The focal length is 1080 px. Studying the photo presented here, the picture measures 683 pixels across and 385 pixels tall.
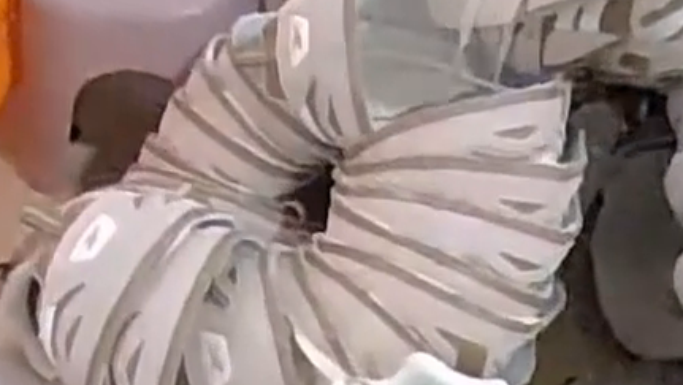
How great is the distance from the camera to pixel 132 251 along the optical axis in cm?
65.2

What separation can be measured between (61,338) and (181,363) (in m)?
0.075

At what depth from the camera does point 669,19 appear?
2.378 ft

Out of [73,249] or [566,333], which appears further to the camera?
[566,333]

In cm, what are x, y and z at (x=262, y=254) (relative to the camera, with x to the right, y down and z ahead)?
(-5.2, 4.1, 71.0)

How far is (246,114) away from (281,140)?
0.112ft

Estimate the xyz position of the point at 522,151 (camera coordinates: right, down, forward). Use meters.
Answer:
(0.119, -0.027, 0.724)

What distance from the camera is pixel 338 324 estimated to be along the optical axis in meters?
0.670

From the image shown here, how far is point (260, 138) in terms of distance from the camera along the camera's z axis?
2.678ft

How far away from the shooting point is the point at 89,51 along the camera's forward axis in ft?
3.063

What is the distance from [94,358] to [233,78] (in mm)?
271

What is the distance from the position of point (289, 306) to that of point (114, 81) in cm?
36.6

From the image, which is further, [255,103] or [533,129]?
[255,103]

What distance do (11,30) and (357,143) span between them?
0.366 m

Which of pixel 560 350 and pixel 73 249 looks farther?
pixel 560 350

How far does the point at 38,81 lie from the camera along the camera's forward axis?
0.947 meters

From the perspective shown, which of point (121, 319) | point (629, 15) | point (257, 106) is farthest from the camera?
point (257, 106)

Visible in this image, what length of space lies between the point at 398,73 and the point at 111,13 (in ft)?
0.818

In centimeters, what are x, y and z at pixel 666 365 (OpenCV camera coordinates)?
(25.1, 13.4, 84.2)

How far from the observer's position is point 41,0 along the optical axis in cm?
92.7

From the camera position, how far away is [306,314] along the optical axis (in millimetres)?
669

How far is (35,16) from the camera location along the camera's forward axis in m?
0.929

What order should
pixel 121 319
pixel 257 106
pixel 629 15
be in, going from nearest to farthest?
1. pixel 121 319
2. pixel 629 15
3. pixel 257 106
